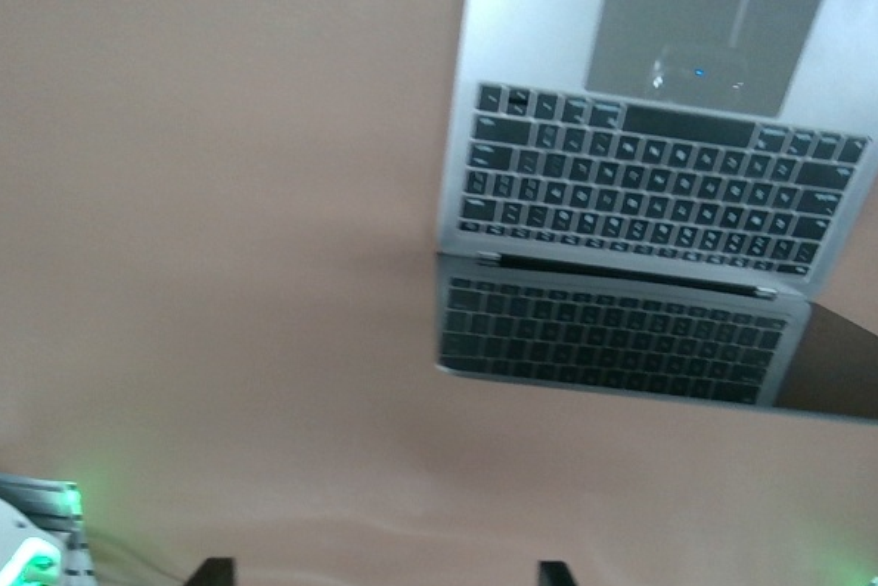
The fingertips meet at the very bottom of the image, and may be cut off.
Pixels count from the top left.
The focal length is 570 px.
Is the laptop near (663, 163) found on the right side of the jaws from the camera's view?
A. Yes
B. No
A

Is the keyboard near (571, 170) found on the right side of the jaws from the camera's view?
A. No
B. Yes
B

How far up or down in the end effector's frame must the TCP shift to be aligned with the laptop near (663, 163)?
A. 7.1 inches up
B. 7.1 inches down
A

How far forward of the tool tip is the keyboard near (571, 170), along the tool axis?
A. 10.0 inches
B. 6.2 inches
A

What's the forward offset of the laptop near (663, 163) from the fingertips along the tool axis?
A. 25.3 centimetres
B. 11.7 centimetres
A

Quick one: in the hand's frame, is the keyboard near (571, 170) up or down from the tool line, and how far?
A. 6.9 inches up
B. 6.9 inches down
A

